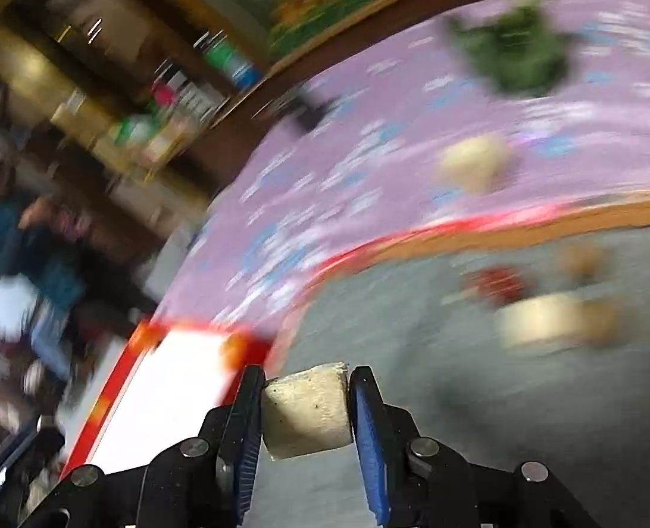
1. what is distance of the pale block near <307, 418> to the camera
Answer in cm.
10.8 cm
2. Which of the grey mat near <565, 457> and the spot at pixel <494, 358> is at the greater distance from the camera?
the spot at pixel <494, 358>
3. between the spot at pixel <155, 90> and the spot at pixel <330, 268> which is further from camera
the spot at pixel <155, 90>
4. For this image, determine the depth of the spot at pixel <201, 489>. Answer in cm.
6.3 cm
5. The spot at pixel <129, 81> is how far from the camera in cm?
187.5 cm
